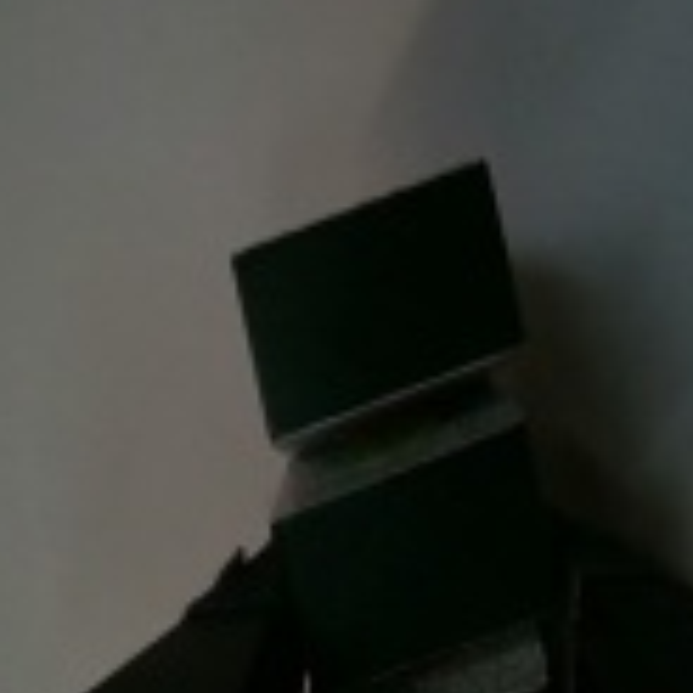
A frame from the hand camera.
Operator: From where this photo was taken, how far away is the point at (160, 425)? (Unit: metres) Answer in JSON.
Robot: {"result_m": 0.209}
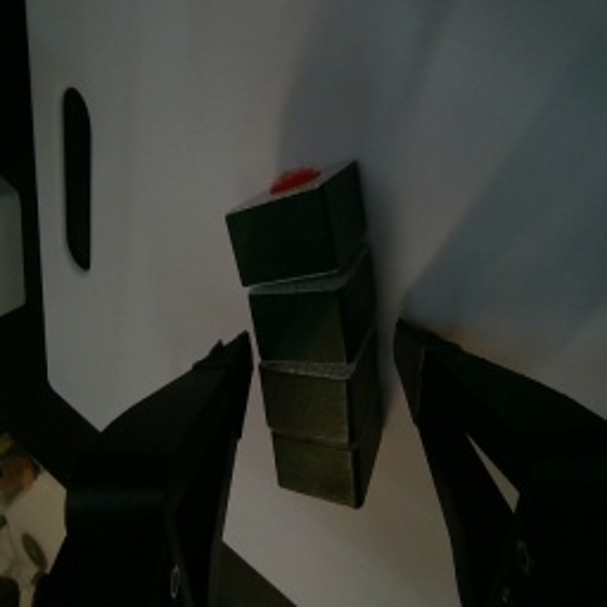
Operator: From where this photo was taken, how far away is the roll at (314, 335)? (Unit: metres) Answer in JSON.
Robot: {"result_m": 0.121}
